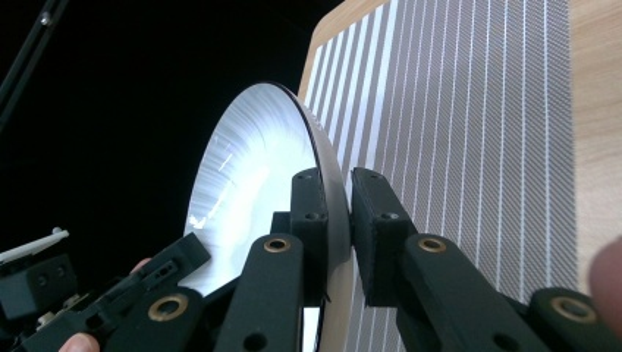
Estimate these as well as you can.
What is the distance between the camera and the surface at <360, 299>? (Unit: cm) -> 26.3 centimeters from the camera.
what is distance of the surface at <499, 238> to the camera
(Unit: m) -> The surface at <499, 238> sits about 0.196 meters away.
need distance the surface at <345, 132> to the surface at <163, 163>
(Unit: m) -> Looks like 0.796 meters.
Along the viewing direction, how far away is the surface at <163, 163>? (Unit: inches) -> Its depth is about 38.6 inches.
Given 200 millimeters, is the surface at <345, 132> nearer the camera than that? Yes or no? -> no
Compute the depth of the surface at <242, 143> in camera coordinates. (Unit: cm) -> Maybe 20.3 centimeters.
